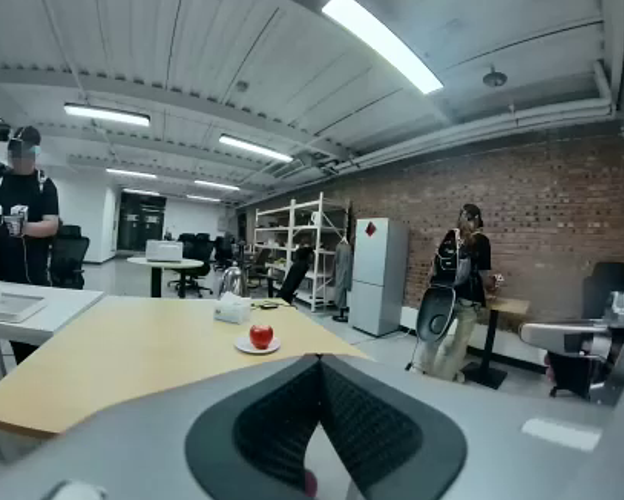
**I'd like to know which is nearer the camera: the surface at (436,310) or the surface at (270,78).**
surface at (436,310)

**Is the surface at (327,322) less than 5 m away from where the picture was taken? (Y/N)**
Y.

**So how far away from us is the surface at (281,204) in this picture (m)?**
5.97

**closer to camera: the surface at (439,137) or the surface at (264,148)?**
surface at (439,137)

